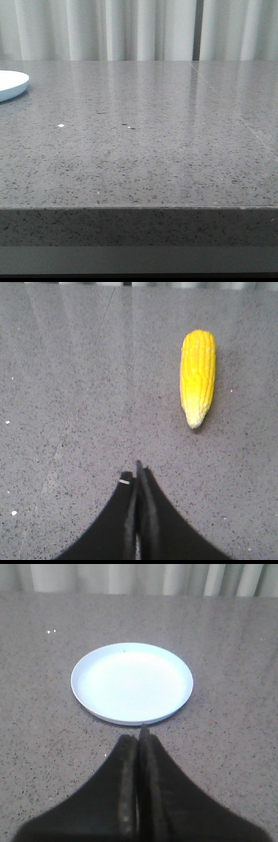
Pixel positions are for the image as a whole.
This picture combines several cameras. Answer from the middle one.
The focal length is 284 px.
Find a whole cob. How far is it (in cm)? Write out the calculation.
Pixel: (198, 376)
Edges: (179, 379), (215, 379)
Span in pixels = 215 - 179 = 36 px
Real span ≈ 4.8 cm
Depth = focal length · real span / span in pixels = 284 · 4.8 / 36 = 37.9 cm
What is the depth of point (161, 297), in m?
0.627
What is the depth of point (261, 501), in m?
0.311
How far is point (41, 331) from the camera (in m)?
0.540
